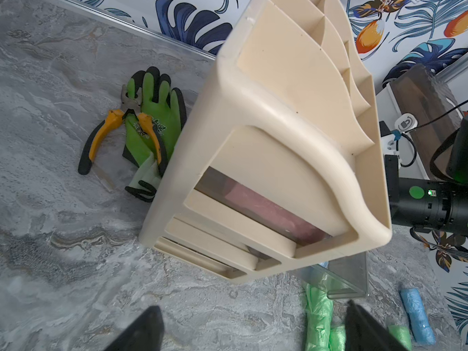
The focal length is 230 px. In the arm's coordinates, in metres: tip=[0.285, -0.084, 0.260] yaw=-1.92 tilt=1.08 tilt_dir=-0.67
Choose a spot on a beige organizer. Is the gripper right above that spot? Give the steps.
Beige organizer: pixel (280, 139)
Going straight down, the gripper lands at: (151, 327)
Gap right in the picture ≈ -0.001 m
Gap up in the picture ≈ 0.072 m
Picture right, in the arm's axes = (cos(yaw), sin(yaw)) = (cos(-1.92), sin(-1.92)) = (-0.342, -0.940)
Picture up, in the arm's axes = (-sin(yaw), cos(yaw)) = (0.940, -0.342)
Move = gap right × picture right + gap up × picture up = -0.001 × (-0.342, -0.940) + 0.072 × (0.940, -0.342) = (0.068, -0.024) m
Goal = tip + move = (0.285, -0.084) + (0.068, -0.024) = (0.353, -0.108) m
Distance to move = √(0.068² + (-0.024)²) = 0.072 m
Lined up (within 0.02 m)? 0.072 ≥ 0.02, so no
